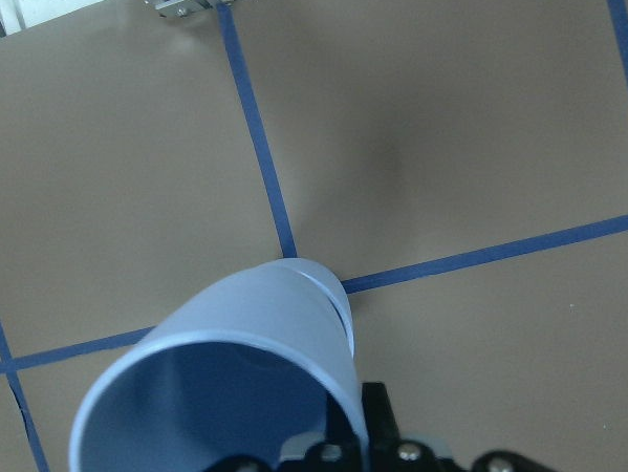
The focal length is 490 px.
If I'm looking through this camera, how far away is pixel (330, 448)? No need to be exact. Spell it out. eleven centimetres
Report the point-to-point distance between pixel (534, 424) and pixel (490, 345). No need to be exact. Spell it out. six centimetres
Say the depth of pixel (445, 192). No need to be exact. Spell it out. thirty-three centimetres
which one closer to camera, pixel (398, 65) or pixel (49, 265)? pixel (398, 65)
